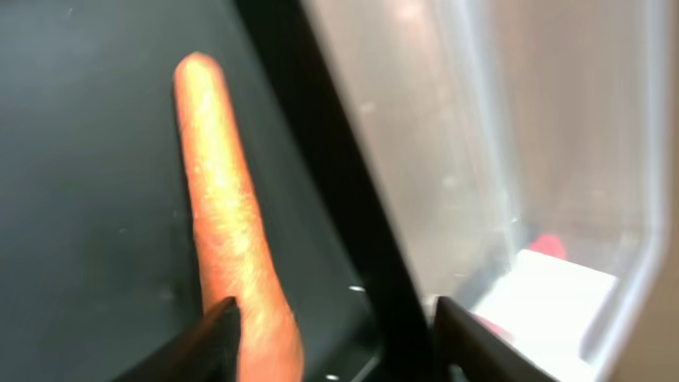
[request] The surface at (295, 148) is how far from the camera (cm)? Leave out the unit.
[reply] 17.8
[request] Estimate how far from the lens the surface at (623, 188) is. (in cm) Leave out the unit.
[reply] 26.8
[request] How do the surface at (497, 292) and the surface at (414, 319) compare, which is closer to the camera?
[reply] surface at (414, 319)
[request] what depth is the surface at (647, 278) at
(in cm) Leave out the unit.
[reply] 24.7
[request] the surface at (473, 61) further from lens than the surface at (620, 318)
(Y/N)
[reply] Y
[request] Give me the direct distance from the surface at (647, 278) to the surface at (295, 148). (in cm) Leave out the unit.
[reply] 27.0
